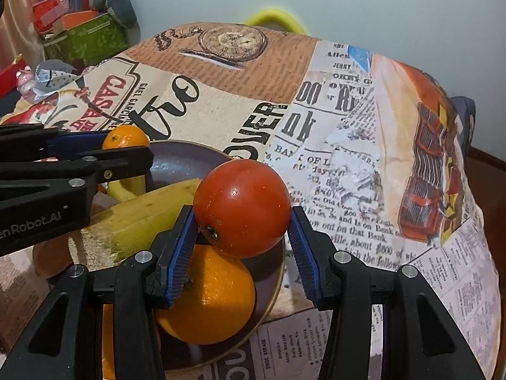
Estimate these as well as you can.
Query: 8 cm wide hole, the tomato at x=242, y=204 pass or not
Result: yes
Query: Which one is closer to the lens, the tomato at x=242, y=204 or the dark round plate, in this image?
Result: the tomato
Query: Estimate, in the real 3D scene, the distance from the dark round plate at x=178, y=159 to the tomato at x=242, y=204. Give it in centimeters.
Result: about 12.6 cm
